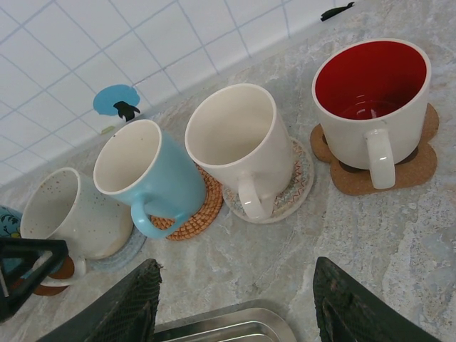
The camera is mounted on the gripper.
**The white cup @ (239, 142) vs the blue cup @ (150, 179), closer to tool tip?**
blue cup

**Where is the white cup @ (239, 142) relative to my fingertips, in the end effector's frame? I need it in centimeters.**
right: 0.4; down: 2.7; forward: 20.3

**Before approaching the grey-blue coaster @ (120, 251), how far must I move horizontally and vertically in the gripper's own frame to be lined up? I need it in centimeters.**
left: 14.5; down: 17.2

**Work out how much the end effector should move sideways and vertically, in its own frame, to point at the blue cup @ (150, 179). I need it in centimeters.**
left: 7.4; down: 4.1

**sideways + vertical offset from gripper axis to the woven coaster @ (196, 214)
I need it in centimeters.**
left: 4.5; down: 11.6

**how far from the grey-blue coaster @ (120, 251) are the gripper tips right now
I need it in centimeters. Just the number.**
30.1

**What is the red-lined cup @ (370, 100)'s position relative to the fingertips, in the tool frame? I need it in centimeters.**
right: 13.4; up: 1.6; forward: 21.0

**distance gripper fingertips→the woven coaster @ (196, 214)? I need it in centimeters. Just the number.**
23.6

